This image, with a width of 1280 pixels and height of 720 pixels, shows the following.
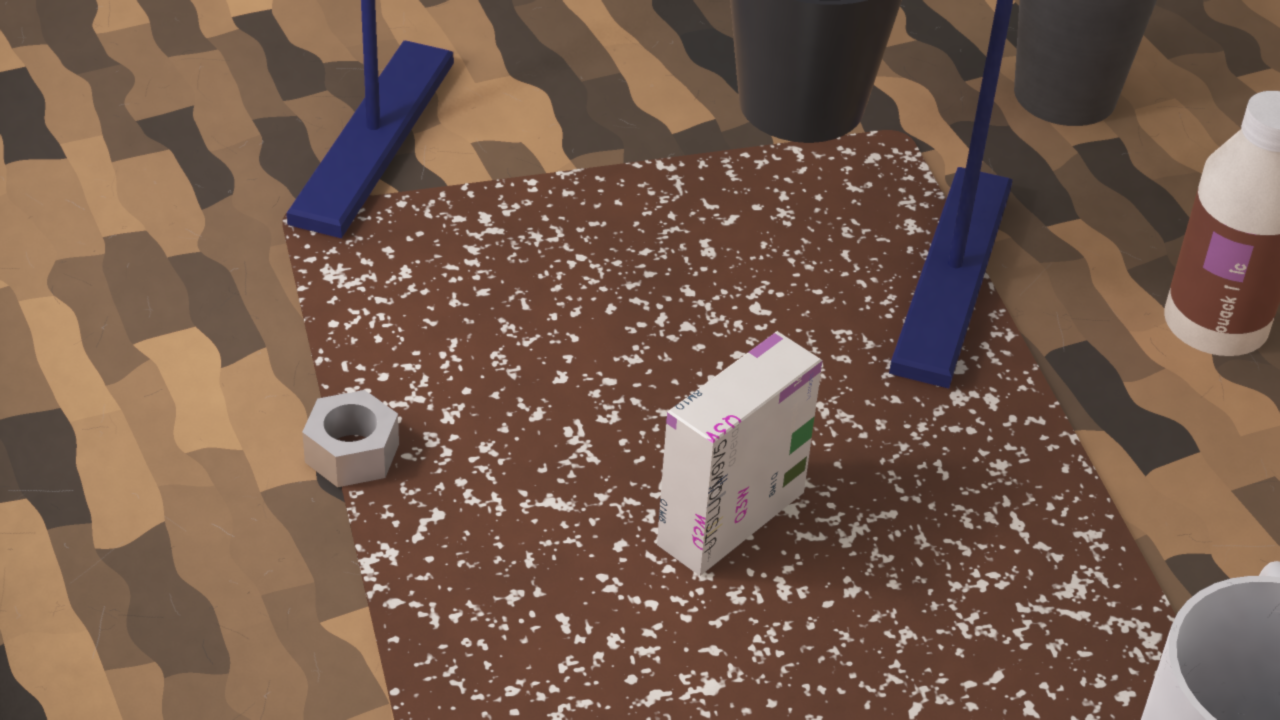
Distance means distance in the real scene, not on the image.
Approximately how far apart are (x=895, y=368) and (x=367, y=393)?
0.837 feet

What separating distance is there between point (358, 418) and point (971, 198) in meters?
0.319

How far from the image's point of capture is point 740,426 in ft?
3.136

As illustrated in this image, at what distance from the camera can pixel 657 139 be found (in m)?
1.231

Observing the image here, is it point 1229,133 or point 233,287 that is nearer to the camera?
point 233,287

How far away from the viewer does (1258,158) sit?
3.468 ft

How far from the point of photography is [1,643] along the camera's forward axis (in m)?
0.960

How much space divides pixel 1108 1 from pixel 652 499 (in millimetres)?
380

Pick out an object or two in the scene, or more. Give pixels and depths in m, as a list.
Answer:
- box (737,452): 0.967 m

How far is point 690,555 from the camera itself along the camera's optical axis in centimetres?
100.0

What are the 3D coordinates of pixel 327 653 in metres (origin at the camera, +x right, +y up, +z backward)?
(-0.133, -0.125, -0.965)

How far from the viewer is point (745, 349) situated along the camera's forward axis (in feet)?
3.645

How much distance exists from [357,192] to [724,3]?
28.1 cm

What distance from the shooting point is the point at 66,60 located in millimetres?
1257

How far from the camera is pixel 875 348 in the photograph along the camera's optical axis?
1116mm

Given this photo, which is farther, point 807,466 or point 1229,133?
point 1229,133

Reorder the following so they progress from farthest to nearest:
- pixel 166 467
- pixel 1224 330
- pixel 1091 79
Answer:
pixel 1091 79 → pixel 1224 330 → pixel 166 467

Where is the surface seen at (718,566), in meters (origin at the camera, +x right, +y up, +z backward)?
(0.035, -0.092, -1.008)
